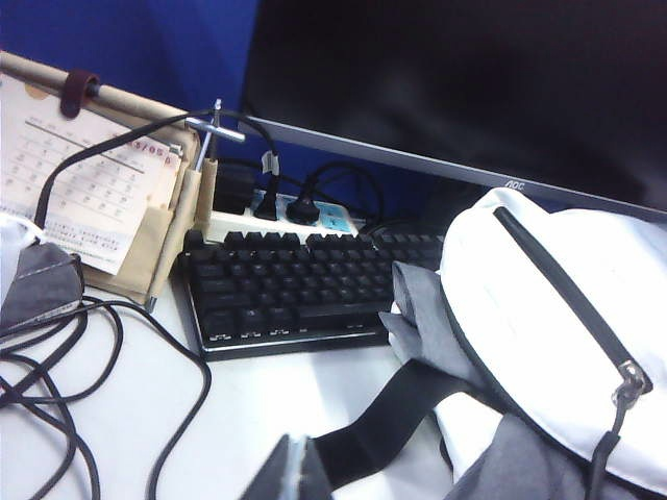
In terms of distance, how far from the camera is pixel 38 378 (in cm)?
29.6

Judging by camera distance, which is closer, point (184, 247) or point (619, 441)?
point (619, 441)

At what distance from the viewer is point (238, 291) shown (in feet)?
1.28

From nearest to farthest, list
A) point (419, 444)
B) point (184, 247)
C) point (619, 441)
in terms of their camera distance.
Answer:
point (619, 441) → point (419, 444) → point (184, 247)

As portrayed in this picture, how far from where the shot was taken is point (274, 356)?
1.240ft

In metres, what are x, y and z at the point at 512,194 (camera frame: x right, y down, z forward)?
(0.142, -0.048, 0.396)

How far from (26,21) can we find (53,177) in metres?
0.24

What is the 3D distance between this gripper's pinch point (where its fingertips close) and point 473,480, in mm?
215

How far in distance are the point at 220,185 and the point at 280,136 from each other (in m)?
0.09

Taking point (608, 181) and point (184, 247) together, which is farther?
point (608, 181)

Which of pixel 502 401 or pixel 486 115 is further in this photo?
pixel 486 115

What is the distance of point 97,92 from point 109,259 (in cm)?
13.2

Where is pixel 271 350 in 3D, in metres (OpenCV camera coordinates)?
(-0.056, 0.078, 0.373)

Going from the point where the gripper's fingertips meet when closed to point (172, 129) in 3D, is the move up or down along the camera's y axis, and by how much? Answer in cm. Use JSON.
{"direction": "up", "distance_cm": 13.6}

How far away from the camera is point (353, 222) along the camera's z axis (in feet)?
1.97

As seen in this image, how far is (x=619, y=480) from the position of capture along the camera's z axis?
0.26 m

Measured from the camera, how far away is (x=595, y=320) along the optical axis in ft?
0.96

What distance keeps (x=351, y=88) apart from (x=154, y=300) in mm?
259

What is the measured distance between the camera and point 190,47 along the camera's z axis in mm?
518

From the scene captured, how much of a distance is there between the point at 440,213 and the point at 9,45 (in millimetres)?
517

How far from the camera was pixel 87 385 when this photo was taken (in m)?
0.31

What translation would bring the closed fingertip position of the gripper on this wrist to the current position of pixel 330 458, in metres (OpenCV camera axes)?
(0.002, 0.096, 0.212)

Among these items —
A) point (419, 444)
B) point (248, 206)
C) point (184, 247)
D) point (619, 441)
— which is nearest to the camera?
point (619, 441)

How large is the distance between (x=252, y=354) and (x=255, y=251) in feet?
0.36

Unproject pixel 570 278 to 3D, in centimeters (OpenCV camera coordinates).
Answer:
(15.2, 1.8, 31.6)

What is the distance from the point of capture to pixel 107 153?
371mm

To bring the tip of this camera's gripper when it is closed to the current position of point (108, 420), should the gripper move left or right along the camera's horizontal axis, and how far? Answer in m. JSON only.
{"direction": "left", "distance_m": 0.134}
